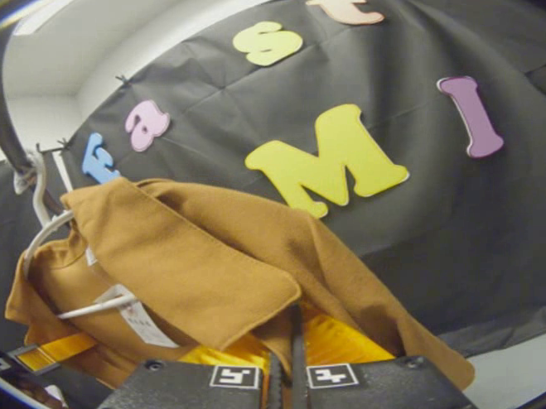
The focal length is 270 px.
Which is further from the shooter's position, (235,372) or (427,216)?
(427,216)

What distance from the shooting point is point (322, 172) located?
81.5cm

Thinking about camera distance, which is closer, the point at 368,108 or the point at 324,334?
the point at 324,334

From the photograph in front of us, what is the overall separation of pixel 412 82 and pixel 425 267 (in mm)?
653

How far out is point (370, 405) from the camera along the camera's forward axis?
5.0 cm

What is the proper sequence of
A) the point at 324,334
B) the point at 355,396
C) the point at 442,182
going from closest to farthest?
the point at 355,396 → the point at 324,334 → the point at 442,182

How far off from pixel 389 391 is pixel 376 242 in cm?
81.7

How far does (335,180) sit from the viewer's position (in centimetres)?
80.5

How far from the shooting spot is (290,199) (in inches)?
34.80

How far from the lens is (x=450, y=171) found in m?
0.66

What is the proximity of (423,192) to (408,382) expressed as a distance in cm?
77.4

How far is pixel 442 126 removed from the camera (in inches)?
25.13

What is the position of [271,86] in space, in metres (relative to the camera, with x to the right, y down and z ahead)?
(-0.005, -0.437, 0.812)

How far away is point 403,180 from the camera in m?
0.72

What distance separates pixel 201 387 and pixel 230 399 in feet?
0.04

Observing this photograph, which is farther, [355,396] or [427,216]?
[427,216]

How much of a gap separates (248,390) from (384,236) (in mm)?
818

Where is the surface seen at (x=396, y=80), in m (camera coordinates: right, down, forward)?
(0.349, -0.416, 0.656)

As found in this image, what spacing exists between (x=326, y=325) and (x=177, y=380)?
7.3 centimetres

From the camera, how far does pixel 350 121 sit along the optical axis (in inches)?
29.07

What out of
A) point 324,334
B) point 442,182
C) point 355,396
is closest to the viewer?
point 355,396

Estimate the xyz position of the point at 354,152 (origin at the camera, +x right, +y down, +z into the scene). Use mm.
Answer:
(234, -176, 759)

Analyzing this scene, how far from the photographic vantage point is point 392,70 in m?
0.65
